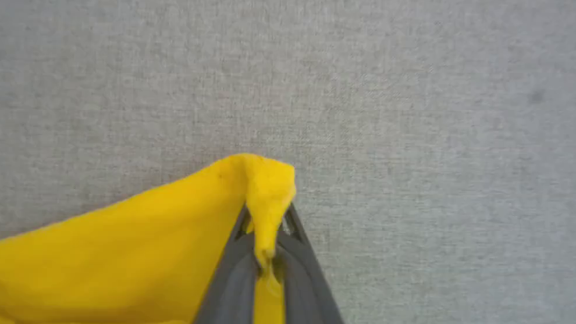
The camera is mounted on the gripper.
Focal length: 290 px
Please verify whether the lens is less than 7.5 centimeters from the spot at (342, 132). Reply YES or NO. NO
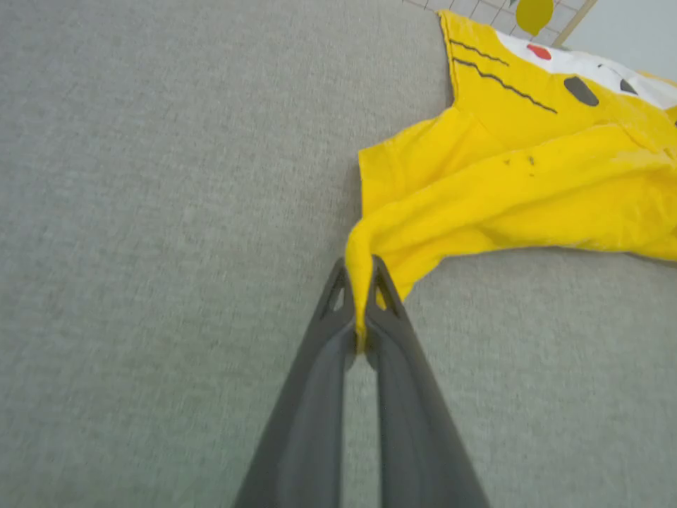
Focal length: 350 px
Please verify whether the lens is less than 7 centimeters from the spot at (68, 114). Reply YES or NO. NO
